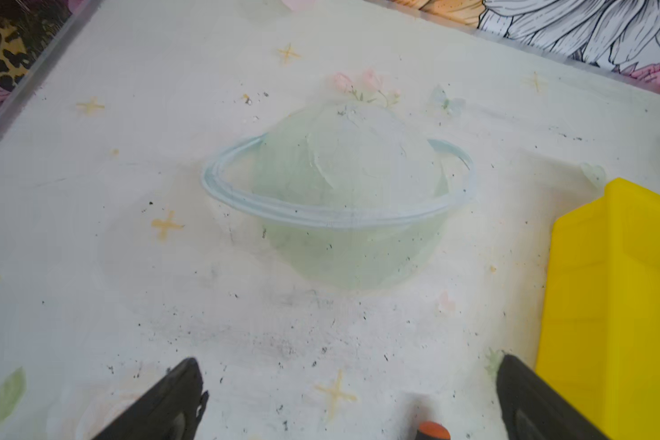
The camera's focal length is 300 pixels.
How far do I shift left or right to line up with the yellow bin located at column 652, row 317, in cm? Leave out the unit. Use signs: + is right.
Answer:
29.9
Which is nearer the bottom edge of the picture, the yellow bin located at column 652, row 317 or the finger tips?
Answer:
the finger tips
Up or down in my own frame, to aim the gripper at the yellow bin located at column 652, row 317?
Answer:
down
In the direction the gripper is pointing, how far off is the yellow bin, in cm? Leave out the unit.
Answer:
15.4
